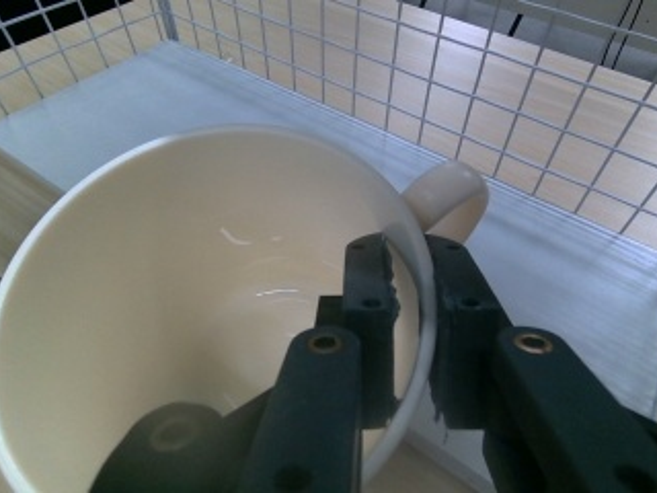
**Question:** Is the spot at pixel 532,261 farther from the camera than the cup at 206,309? (Y/N)
**Answer:** Y

**Question:** i need the depth for the spot at pixel 50,294
Reply in plain English.
**Answer:** That's 11.0 centimeters.

**Question:** Which of the spot at pixel 40,461 or the spot at pixel 216,259 is the shorter distance from the camera? Reply in plain English.
**Answer:** Closer: the spot at pixel 40,461

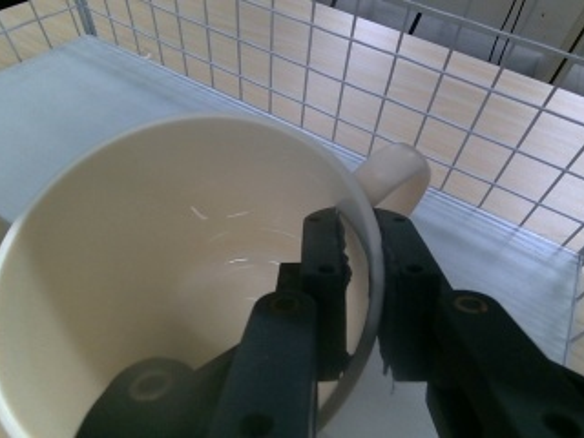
**Question:** Is the spot at pixel 146,285 farther from the camera than the spot at pixel 106,75? (Y/N)
**Answer:** N

**Question:** i need the depth for the spot at pixel 177,93
Reply in plain English.
**Answer:** That's 29.0 centimeters.

**Question:** Which of the cream mug at 159,274 or the spot at pixel 86,271 is the shorter distance from the camera? Reply in plain English.
**Answer:** Closer: the spot at pixel 86,271

